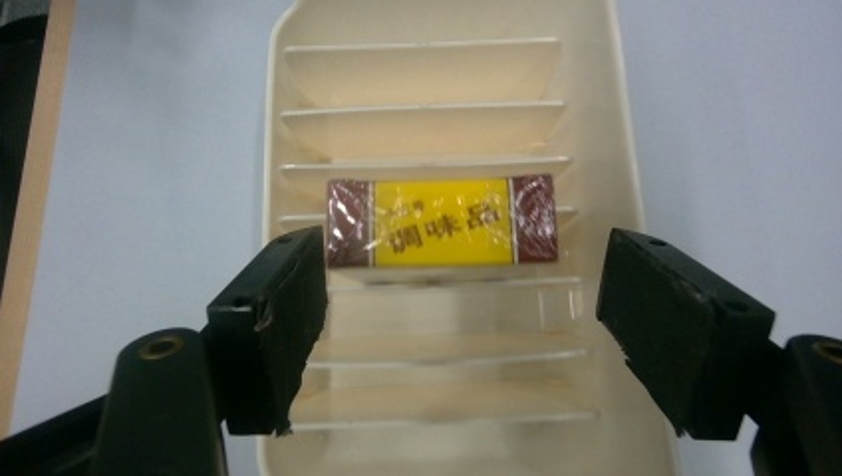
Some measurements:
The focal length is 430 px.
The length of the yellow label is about 34 mm.
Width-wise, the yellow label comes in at 21 mm.
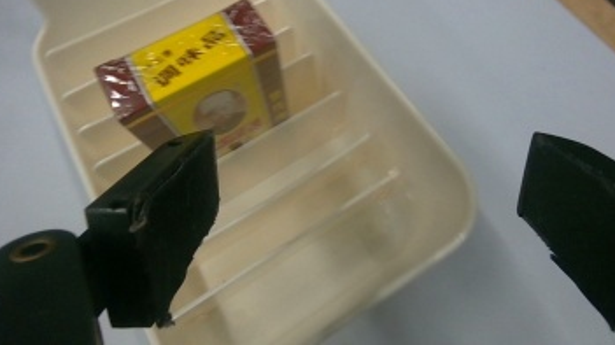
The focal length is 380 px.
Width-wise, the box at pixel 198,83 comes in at 57 mm.
